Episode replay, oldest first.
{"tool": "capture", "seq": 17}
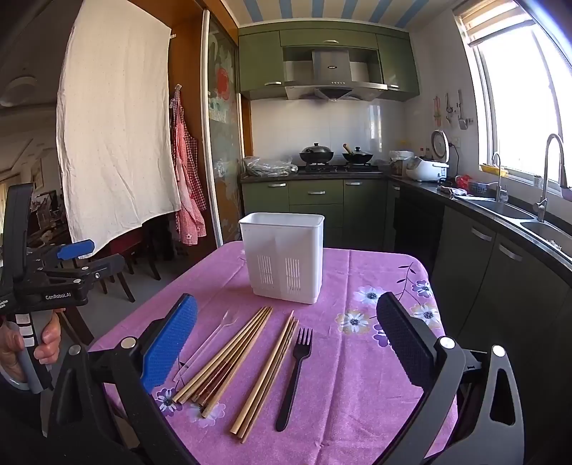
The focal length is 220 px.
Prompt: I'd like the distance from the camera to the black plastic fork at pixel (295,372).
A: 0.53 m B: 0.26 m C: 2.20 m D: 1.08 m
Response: B

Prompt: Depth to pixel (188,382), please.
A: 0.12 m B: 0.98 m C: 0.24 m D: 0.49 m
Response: C

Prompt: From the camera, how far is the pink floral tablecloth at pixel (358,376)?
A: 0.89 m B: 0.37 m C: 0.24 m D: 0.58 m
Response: C

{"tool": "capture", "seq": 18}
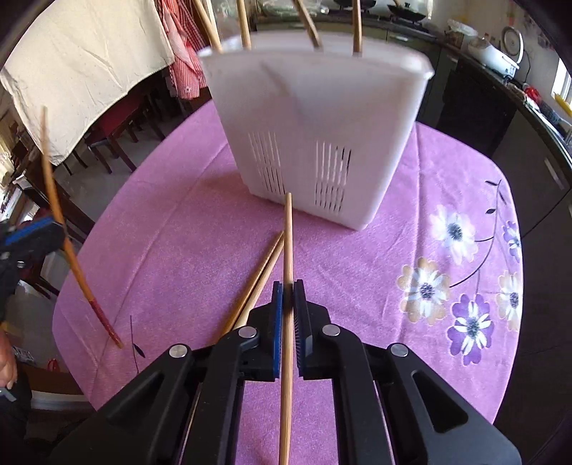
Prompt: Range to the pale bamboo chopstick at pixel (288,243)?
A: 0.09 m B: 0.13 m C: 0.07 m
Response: B

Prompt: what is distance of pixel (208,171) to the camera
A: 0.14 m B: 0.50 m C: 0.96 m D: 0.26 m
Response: D

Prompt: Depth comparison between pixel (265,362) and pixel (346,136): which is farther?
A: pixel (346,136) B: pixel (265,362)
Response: A

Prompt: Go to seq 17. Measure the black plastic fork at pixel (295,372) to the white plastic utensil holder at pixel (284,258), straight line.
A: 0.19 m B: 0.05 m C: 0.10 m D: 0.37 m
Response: A

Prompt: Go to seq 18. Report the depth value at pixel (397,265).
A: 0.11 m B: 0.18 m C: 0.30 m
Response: B

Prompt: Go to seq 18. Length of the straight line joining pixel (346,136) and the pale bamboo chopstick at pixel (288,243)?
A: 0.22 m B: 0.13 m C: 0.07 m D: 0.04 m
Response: C

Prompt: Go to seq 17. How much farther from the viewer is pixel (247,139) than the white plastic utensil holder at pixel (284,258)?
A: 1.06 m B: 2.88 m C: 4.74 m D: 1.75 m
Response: D

